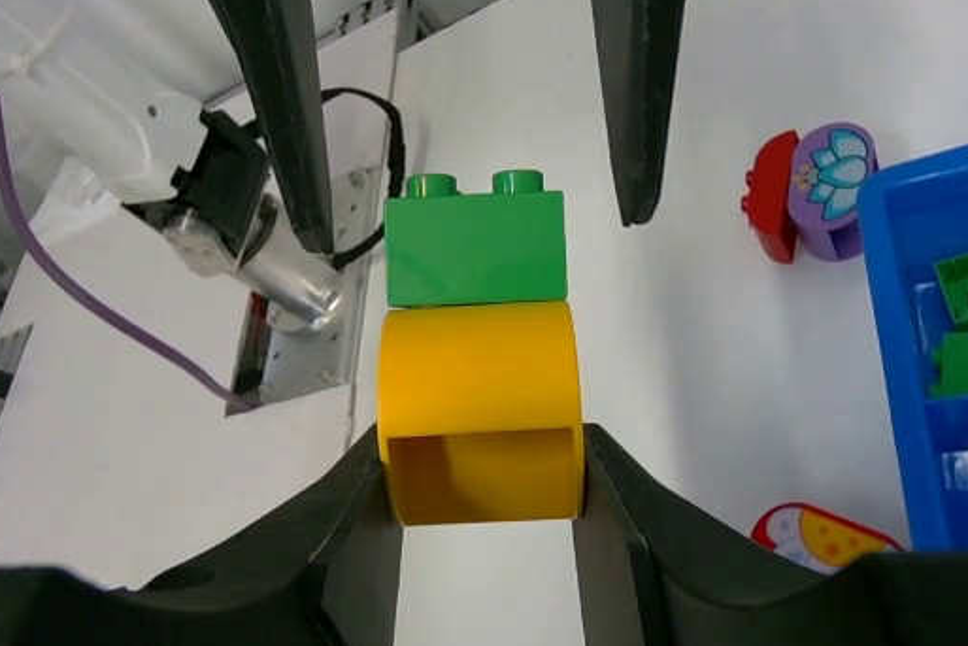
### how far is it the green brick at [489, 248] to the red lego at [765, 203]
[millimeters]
286 mm

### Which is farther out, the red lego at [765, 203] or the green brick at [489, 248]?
the red lego

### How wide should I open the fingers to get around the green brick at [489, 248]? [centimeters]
1.9 cm

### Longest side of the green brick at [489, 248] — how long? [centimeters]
3.1 cm

